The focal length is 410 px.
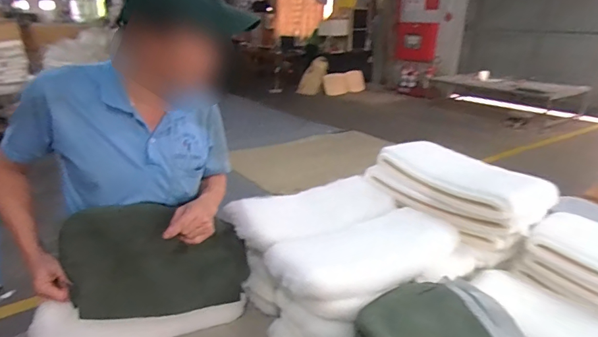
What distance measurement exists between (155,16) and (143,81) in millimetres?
136

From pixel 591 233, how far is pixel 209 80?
99.3 centimetres

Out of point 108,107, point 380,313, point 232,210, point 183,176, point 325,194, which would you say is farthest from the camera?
point 325,194

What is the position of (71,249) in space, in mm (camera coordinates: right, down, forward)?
(-477, 170, 831)

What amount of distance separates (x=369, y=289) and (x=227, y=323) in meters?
0.42

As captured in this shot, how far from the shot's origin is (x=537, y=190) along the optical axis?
0.99 metres

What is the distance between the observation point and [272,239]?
1002 millimetres

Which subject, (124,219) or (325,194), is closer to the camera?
(124,219)

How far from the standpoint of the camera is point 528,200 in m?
0.98

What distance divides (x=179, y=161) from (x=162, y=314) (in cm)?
36.7

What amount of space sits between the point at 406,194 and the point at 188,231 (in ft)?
2.09

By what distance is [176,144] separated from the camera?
95.0 centimetres

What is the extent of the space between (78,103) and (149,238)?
1.057 feet

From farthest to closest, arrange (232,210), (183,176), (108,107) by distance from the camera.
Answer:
1. (232,210)
2. (183,176)
3. (108,107)

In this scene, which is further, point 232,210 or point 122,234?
point 232,210

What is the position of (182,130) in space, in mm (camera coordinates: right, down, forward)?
(-278, -90, 971)

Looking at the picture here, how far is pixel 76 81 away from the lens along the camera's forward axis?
81.3 cm

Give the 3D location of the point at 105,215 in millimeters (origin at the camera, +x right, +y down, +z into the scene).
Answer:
(-423, 104, 870)

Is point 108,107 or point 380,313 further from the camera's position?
point 108,107

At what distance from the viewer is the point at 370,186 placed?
124.5 cm

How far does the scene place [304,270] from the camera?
84.1 centimetres

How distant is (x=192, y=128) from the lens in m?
1.00

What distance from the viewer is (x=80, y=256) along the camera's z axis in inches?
33.10
